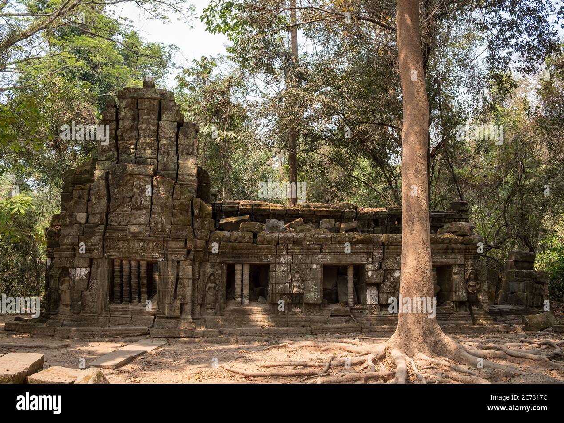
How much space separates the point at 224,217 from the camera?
11.4 m

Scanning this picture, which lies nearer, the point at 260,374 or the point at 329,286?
the point at 260,374

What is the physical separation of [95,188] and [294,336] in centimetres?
508

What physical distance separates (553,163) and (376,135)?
18.8 ft

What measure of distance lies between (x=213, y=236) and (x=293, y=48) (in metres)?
10.8

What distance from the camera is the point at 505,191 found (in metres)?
19.1

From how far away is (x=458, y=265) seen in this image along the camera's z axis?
10666 millimetres

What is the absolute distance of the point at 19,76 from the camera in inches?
729

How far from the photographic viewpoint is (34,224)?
15.2 m

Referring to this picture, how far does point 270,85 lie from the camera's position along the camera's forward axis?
55.5 feet

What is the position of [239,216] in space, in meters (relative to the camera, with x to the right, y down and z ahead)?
(-1.04, 0.11, 11.34)

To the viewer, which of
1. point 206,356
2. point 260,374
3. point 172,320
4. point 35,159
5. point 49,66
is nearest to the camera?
point 260,374

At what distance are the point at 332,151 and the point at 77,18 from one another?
9.62 meters

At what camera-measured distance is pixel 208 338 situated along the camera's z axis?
9171 millimetres

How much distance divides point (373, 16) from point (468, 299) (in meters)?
7.81

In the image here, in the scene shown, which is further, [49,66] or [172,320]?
[49,66]

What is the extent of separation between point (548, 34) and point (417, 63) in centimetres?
688

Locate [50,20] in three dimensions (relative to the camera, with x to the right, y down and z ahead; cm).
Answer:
(-676, -559, 1372)

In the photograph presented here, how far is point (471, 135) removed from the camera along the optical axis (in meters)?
15.6

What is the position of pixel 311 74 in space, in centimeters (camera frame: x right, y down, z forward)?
(97, -458, 1563)

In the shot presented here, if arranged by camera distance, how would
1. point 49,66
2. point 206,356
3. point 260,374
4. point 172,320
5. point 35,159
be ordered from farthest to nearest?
point 49,66
point 35,159
point 172,320
point 206,356
point 260,374

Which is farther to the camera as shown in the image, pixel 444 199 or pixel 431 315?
pixel 444 199

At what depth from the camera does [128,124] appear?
10225mm
